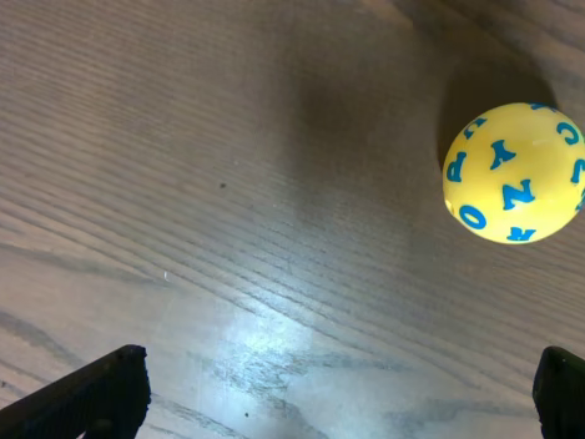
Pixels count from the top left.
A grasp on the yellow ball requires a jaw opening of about 2.5 in.
